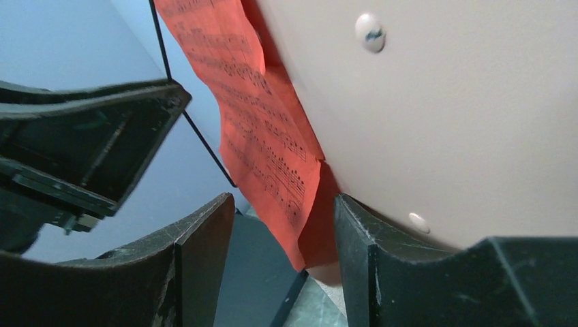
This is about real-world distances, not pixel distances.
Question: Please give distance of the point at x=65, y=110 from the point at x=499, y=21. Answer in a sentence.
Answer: My estimate is 18.8 cm.

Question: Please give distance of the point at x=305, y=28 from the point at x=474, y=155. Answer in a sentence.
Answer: My estimate is 5.6 cm.

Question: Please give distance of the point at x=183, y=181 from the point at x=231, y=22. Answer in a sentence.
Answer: My estimate is 67.1 cm.

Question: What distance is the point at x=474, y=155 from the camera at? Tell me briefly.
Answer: 6.1 cm.

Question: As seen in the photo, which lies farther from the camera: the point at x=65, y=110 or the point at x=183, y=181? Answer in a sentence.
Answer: The point at x=183, y=181 sits farther back.

